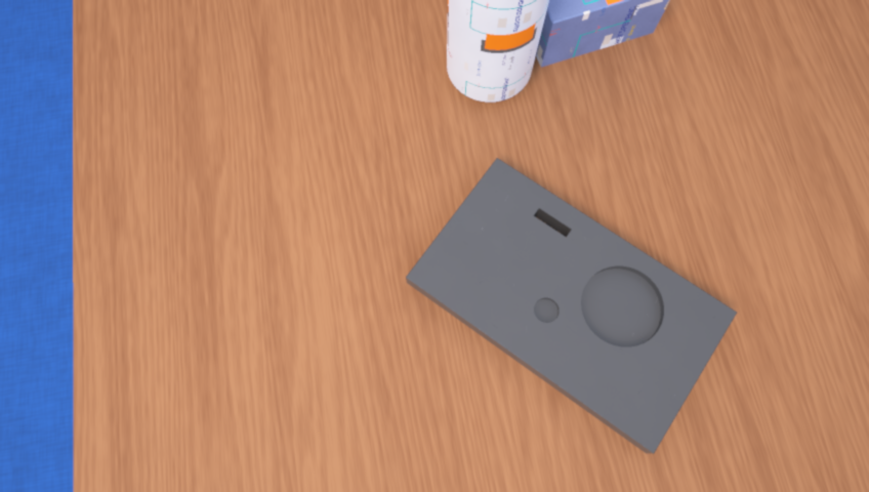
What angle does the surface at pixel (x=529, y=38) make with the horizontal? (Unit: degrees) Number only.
89
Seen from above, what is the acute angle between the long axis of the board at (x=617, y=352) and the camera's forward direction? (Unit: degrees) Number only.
52
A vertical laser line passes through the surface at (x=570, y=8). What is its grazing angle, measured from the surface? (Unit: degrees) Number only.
90
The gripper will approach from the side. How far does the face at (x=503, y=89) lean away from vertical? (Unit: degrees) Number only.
0
